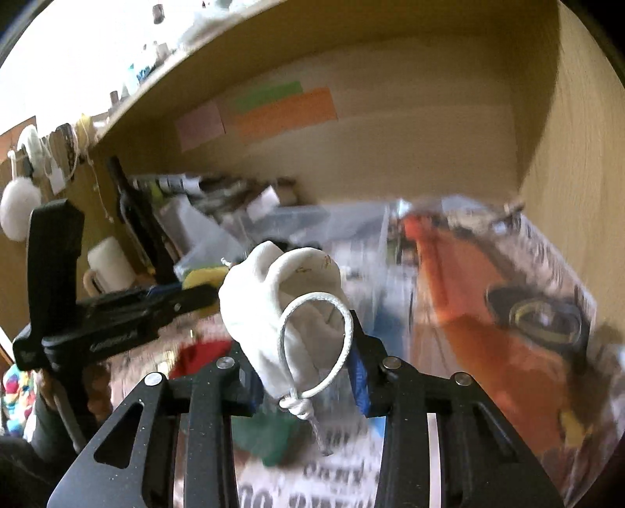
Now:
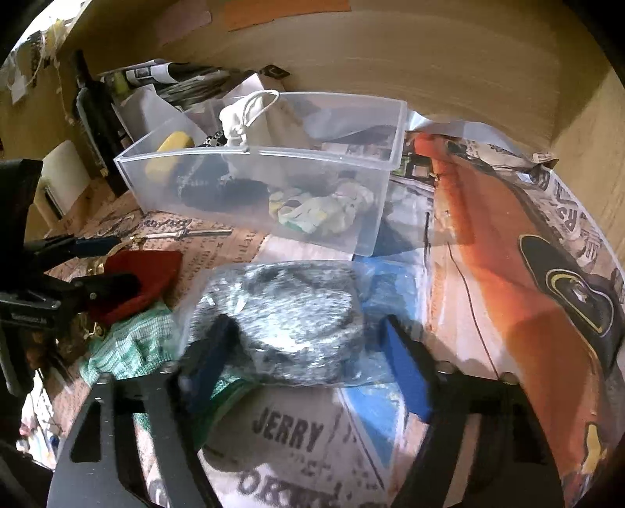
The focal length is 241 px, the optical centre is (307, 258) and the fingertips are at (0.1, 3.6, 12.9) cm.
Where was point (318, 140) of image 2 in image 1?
[328, 240]
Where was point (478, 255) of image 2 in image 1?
[450, 314]
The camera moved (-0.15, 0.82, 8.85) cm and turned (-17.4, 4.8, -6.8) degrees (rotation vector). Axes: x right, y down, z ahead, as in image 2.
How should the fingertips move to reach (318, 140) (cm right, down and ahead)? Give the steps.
Same point in image 1: (328, 240)
Lens distortion: too large to triangulate
Estimated depth ≈ 28.3 cm
Right of the camera ≈ 1.4 cm
Down from the camera ≈ -15.2 cm
Offset = (right, down, depth) - fingertips = (1.4, -15.2, 28.3) - (0.1, 3.6, 12.9) = (1.3, -18.8, 15.4) cm
Between the fingers? no
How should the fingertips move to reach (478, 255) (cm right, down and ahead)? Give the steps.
Same point in image 1: (450, 314)
Lens distortion: too large to triangulate
Estimated depth ≈ 14.5 cm
Right of the camera ≈ 12.7 cm
Down from the camera ≈ -0.2 cm
Offset = (right, down, depth) - fingertips = (12.7, -0.2, 14.5) - (0.1, 3.6, 12.9) = (12.6, -3.8, 1.6) cm
Between the fingers? no
